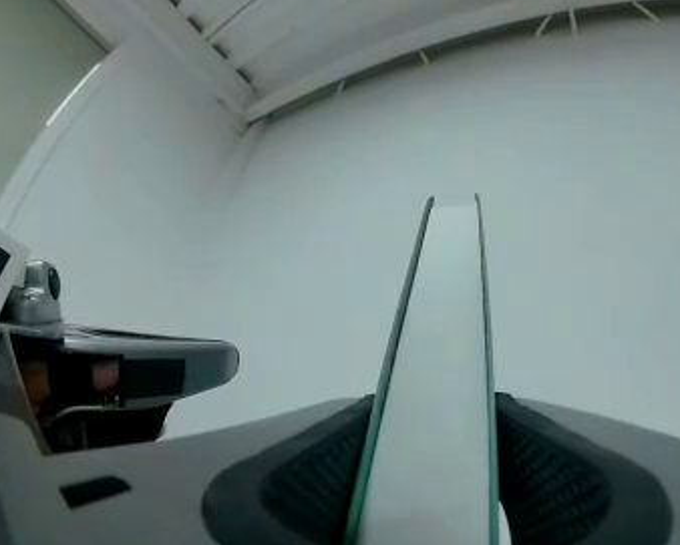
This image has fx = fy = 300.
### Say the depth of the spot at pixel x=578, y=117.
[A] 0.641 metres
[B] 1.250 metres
[A] 0.641 metres

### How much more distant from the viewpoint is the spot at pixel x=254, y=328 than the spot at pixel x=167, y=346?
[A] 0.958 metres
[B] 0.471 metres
[A] 0.958 metres

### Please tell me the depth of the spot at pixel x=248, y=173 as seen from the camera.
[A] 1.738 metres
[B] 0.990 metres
[A] 1.738 metres

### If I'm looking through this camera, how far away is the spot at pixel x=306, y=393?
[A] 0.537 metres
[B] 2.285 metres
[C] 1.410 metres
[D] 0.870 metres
[D] 0.870 metres

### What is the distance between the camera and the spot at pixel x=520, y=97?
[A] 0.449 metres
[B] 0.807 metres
[B] 0.807 metres

